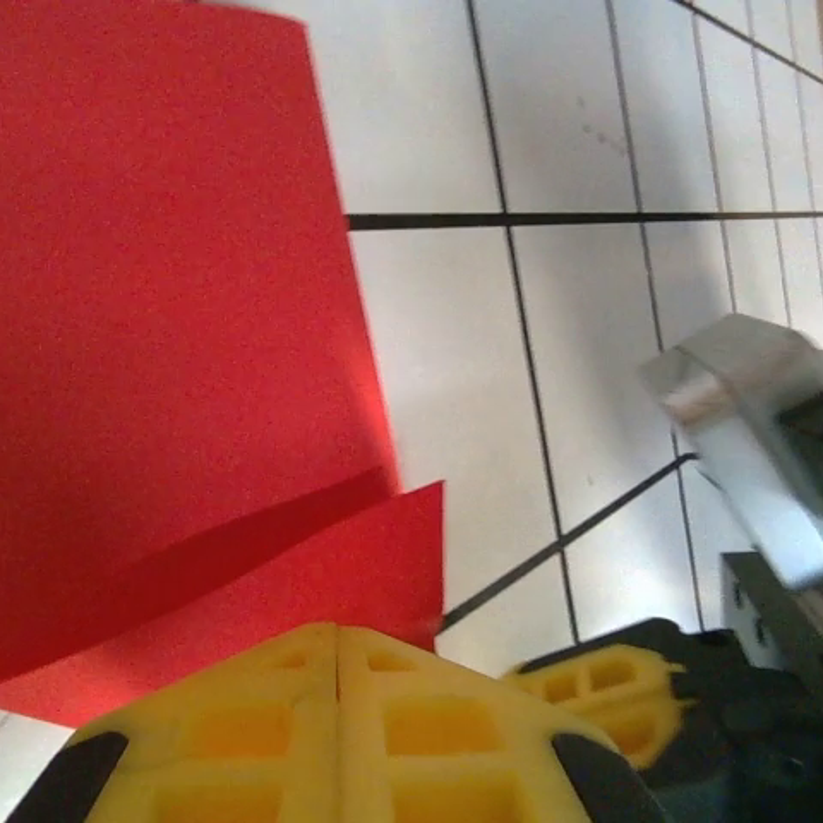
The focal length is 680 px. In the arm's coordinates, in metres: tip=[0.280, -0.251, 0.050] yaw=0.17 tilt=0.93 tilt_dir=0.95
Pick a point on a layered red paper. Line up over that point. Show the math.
Layered red paper: pixel (60, 213)
Where the gripper would land: (187, 628)
Gap right in the picture ≈ -0.028 m
Gap up in the picture ≈ 0.069 m
Picture right, in the arm's axes = (cos(yaw), sin(yaw)) = (cos(0.17), sin(0.17)) = (0.986, 0.169)
Picture up, in the arm's axes = (-sin(yaw), cos(yaw)) = (-0.169, 0.986)
Move = gap right × picture right + gap up × picture up = -0.028 × (0.986, 0.169) + 0.069 × (-0.169, 0.986) = (-0.039, 0.063) m
New position = tip + move = (0.280, -0.251) + (-0.039, 0.063) = (0.241, -0.188) m
Length of the move = √((-0.039)² + 0.063²) = 0.074 m
Already lined up (within 0.02 m)? 0.074 ≥ 0.02, so no
